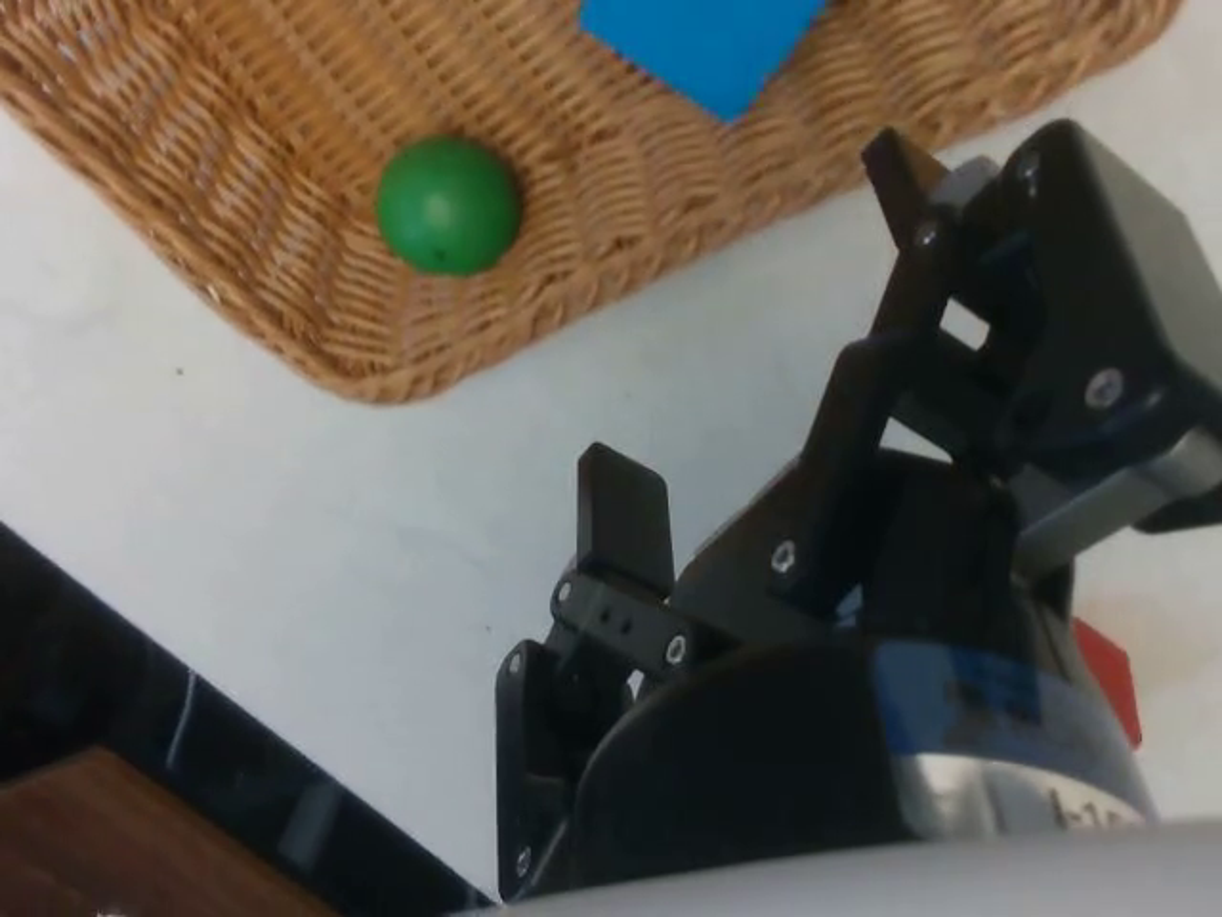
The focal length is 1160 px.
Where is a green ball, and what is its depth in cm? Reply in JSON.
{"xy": [451, 205], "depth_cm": 34.9}
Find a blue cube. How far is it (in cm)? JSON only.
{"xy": [707, 42], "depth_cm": 28.6}
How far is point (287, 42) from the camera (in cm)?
36.5
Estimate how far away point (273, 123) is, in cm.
38.3
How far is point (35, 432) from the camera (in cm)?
52.7
